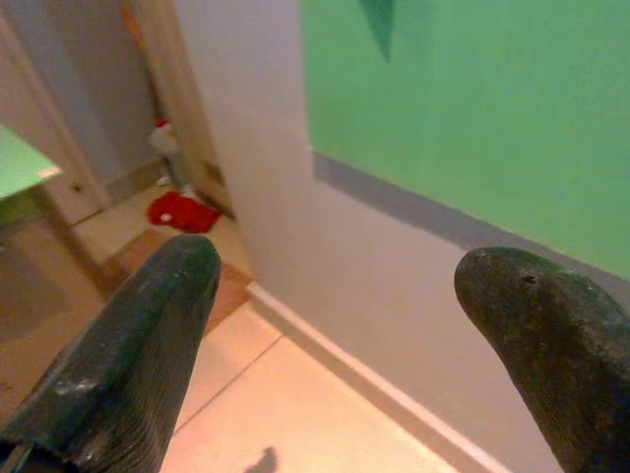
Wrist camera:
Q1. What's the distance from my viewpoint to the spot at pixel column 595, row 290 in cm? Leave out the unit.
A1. 7.0

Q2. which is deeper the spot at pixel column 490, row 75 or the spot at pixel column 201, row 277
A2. spot at pixel column 490, row 75

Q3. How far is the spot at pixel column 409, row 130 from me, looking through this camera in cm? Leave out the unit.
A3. 40.2

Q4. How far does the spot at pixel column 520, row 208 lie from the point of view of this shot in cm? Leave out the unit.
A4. 36.3

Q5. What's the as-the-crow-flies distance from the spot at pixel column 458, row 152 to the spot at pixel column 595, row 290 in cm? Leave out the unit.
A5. 33.0

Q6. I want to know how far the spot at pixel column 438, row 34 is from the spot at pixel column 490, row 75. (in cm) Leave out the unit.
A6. 5.6

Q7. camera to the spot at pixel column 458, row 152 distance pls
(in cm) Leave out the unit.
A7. 37.6

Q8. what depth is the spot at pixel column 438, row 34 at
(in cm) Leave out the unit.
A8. 33.3

